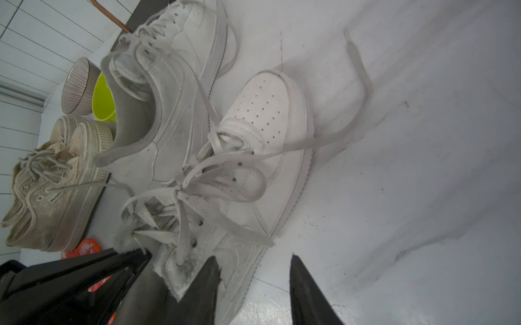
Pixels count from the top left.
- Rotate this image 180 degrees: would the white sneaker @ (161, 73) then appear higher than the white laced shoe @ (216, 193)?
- no
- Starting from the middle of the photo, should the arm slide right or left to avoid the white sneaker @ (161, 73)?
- right
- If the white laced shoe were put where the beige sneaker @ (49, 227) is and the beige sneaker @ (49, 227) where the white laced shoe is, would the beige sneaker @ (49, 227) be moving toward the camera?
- yes
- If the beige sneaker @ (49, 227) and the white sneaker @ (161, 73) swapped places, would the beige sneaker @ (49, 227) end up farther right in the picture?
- yes
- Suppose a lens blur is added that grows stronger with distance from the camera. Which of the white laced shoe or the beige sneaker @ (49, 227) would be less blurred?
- the white laced shoe
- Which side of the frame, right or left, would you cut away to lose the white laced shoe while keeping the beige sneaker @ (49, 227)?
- right
